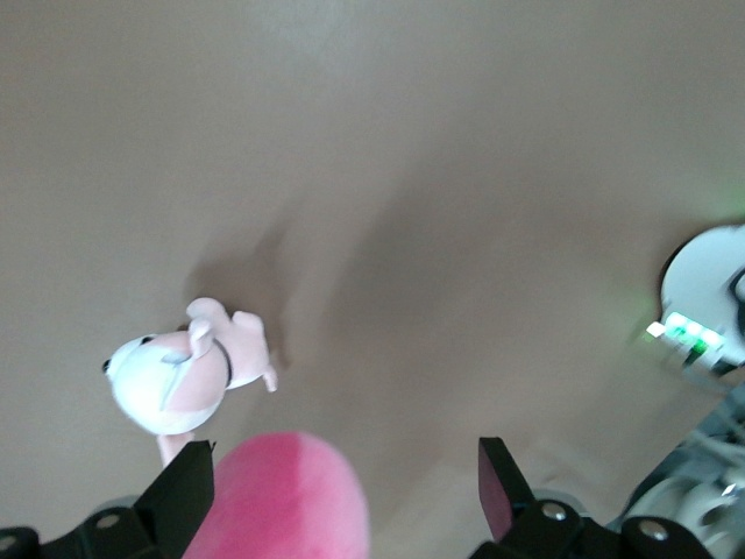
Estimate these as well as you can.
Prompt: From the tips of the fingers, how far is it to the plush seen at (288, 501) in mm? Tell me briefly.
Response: roughly 163mm

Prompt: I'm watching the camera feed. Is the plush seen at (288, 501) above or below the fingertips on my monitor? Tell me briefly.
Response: In the image, the plush seen at (288, 501) is below the fingertips.

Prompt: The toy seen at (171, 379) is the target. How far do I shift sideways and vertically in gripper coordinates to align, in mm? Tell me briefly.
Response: You'd move 178mm to the left and 62mm down.

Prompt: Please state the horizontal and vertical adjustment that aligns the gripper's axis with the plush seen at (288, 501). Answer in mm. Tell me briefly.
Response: Shift 46mm to the left and 100mm down.

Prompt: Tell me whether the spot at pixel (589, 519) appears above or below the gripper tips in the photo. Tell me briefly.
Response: The spot at pixel (589, 519) appears below the gripper tips in the photo.

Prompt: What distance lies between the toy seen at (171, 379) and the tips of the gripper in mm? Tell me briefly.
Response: 316mm.

